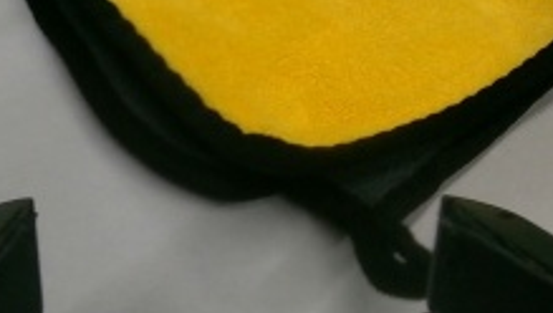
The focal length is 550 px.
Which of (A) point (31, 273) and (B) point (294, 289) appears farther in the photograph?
(B) point (294, 289)

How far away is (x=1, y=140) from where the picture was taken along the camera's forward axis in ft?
0.543

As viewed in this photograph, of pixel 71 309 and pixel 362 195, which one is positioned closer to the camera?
pixel 71 309

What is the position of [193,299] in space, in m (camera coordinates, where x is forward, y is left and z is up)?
(0.153, 0.024, -0.041)

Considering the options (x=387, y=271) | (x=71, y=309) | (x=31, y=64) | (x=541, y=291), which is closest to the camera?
(x=541, y=291)

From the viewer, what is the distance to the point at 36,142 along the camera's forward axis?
0.554 feet

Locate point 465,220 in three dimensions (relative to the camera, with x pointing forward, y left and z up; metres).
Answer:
(0.096, -0.030, -0.011)

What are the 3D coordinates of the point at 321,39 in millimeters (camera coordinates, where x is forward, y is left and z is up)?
(220, -16, 45)

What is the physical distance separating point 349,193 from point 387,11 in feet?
0.329

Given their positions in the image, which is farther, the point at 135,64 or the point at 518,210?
the point at 518,210

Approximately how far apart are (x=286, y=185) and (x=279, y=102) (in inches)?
1.12

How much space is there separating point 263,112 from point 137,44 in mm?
47

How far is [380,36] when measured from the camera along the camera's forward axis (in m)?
0.233

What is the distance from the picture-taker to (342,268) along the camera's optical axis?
17.7cm

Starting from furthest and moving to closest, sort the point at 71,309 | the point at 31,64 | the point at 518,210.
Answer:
the point at 518,210, the point at 31,64, the point at 71,309

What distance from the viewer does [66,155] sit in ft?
0.557

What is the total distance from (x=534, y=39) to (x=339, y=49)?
0.300 feet

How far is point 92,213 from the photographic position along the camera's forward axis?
160mm

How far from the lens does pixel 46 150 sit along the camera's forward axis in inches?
6.63

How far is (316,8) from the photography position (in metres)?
0.231

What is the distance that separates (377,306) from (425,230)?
0.037m

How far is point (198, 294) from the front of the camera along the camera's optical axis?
15.5 cm

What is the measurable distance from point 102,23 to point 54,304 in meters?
0.095
